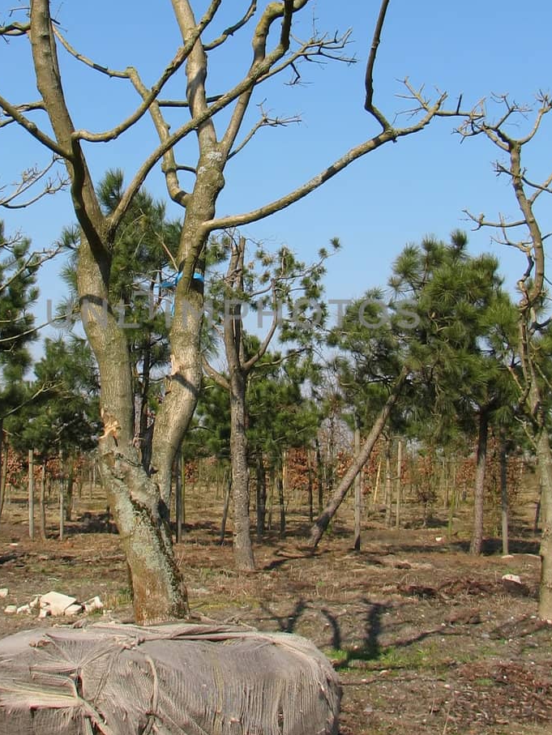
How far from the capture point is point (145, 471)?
182 inches

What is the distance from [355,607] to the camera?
27.5ft

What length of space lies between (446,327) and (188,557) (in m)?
5.80

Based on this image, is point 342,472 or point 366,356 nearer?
point 366,356

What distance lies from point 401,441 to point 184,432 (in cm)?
1651

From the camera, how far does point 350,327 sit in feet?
56.2

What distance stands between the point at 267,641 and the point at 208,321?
34.5 ft

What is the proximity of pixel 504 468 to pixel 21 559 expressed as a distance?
940cm

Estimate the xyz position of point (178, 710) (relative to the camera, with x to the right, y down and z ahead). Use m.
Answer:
(-0.33, 1.15, 3.37)

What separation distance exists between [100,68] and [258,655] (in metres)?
3.31

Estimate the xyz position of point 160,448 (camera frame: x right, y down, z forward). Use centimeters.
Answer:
(-55, 38, 467)

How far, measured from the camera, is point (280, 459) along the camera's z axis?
19.1 metres

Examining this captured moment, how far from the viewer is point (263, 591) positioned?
33.0ft

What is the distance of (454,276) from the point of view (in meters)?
16.6

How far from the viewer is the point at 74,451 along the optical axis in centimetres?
1872

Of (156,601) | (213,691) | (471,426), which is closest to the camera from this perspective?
(213,691)

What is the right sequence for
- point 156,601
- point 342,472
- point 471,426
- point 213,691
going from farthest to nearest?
point 342,472
point 471,426
point 156,601
point 213,691

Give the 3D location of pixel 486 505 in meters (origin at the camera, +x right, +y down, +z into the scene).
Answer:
(6.16, 4.01, 29.45)

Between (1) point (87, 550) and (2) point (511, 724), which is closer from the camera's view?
(2) point (511, 724)

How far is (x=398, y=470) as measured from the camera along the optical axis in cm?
2313

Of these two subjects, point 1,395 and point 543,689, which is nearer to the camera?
point 543,689

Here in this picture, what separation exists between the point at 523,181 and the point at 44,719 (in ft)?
18.8

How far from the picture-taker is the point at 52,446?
17836mm
